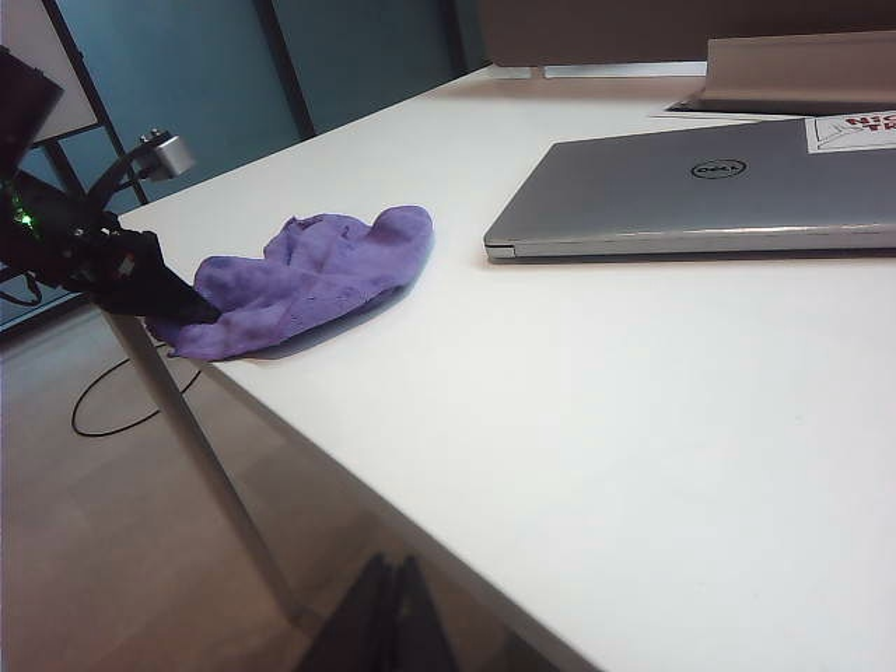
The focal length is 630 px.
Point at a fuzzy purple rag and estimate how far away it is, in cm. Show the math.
Pixel: (328, 265)
Edges: (157, 336), (428, 218)
Apparent size = √((428 − 157)² + (336 − 218)²) = 296 px
Real size ≈ 23.6 cm
Distance = focal length × real size / apparent size = 630 × 23.6 / 296 = 50.2 cm
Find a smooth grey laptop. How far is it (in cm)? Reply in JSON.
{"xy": [745, 188], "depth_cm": 46.3}
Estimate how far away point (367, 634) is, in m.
0.08
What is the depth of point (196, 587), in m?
1.25
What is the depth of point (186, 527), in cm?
139.5
